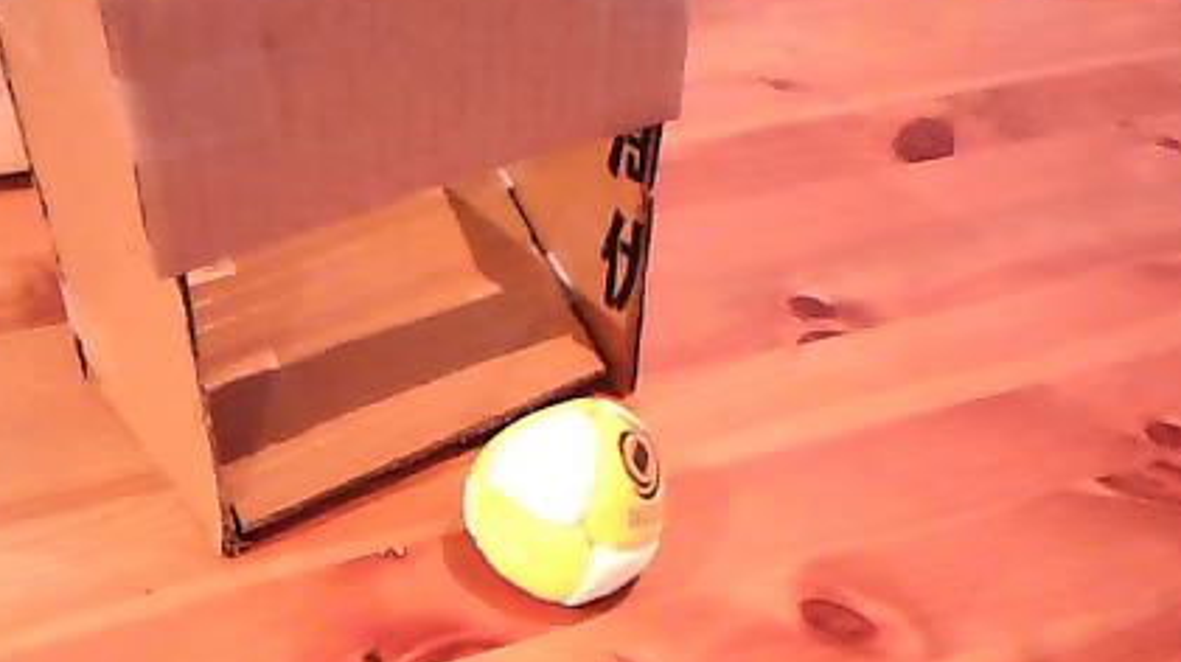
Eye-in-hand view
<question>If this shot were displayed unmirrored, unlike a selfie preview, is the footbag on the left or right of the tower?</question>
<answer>right</answer>
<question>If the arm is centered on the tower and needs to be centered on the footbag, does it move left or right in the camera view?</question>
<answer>right</answer>
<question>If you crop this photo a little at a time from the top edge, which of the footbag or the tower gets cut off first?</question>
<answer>the tower</answer>
